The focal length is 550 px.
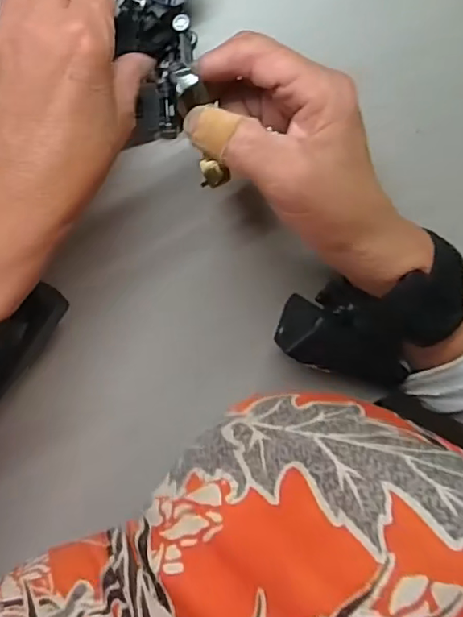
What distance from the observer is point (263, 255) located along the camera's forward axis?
1.127 ft

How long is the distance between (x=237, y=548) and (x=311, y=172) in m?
0.151

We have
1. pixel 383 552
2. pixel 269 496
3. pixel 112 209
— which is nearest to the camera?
pixel 383 552

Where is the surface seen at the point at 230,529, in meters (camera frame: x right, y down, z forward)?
(-0.003, 0.083, 0.251)

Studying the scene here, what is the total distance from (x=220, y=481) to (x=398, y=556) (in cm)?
7.5

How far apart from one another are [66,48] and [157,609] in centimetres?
22.8

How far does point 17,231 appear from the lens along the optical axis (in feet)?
0.718

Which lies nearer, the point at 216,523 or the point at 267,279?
the point at 216,523

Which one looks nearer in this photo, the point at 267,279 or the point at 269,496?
the point at 269,496

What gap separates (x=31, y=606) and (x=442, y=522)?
0.174m

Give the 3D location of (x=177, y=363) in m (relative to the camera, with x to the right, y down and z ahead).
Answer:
(-0.036, 0.030, 0.355)

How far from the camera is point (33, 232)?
0.731 feet

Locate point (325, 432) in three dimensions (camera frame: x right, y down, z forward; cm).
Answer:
(3.9, 5.0, 27.4)

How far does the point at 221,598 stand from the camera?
0.785ft

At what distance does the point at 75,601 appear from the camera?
0.879 feet

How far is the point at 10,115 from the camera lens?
0.211 meters

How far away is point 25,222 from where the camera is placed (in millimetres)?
219

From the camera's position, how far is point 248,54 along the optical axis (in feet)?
0.759

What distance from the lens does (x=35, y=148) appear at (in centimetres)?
21.3

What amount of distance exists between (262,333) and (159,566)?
141mm

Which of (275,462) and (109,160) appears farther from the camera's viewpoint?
(275,462)

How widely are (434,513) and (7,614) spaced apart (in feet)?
0.597

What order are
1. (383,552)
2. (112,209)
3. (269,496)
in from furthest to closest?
(112,209) > (269,496) > (383,552)
